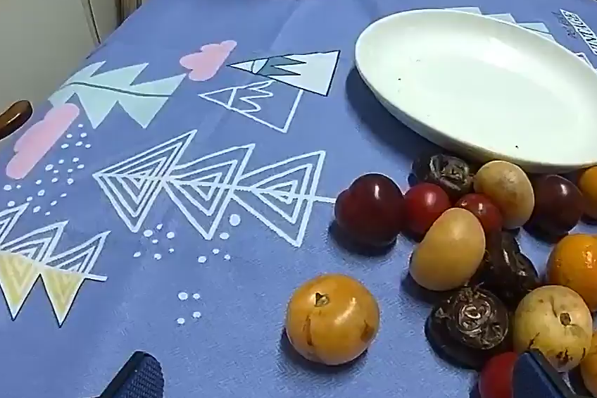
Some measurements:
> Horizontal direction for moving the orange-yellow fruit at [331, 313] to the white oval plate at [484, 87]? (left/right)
Right
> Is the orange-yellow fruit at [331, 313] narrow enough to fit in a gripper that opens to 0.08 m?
Yes
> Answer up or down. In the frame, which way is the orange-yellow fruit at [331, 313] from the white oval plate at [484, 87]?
Down
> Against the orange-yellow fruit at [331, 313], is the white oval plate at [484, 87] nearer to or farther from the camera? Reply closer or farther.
Farther
